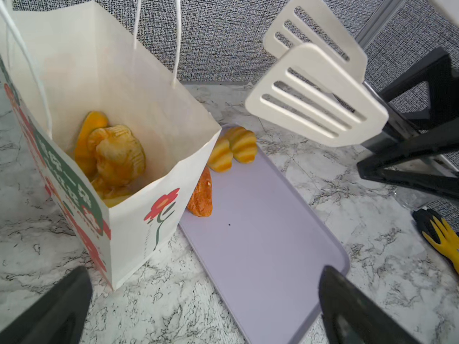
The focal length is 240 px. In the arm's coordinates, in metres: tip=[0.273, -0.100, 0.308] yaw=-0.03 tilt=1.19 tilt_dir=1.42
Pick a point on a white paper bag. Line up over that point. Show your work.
White paper bag: at (79, 67)
Going straight down, the gripper lands at: (139, 337)
Gap right in the image: about -0.130 m
Gap up in the image: about 0.243 m
Image right, in the arm's axes = (cos(yaw), sin(yaw)) = (cos(-0.03), sin(-0.03)) = (1.000, -0.030)
Image up, in the arm's axes = (-sin(yaw), cos(yaw)) = (0.030, 1.000)
Move = gap right * image right + gap up * image up = -0.130 * (1.000, -0.030) + 0.243 * (0.030, 1.000) = (-0.123, 0.247) m
New position = tip + move = (0.273, -0.100) + (-0.123, 0.247) = (0.150, 0.147) m
Length of the move = sqrt((-0.123)^2 + 0.247^2) = 0.276 m
Lined up before the move (within 0.02 m)? 0.276 >= 0.02, so no
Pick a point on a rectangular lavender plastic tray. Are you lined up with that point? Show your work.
Rectangular lavender plastic tray: at (264, 245)
Going straight down, the gripper lands at: (139, 337)
Gap right in the image: about 0.207 m
Gap up in the image: about 0.127 m
Image right, in the arm's axes = (cos(yaw), sin(yaw)) = (cos(-0.03), sin(-0.03)) = (1.000, -0.030)
Image up, in the arm's axes = (-sin(yaw), cos(yaw)) = (0.030, 1.000)
Move = gap right * image right + gap up * image up = 0.207 * (1.000, -0.030) + 0.127 * (0.030, 1.000) = (0.211, 0.121) m
New position = tip + move = (0.273, -0.100) + (0.211, 0.121) = (0.484, 0.021) m
Length of the move = sqrt(0.211^2 + 0.121^2) = 0.243 m
Lined up (within 0.02 m)? 0.243 >= 0.02, so no
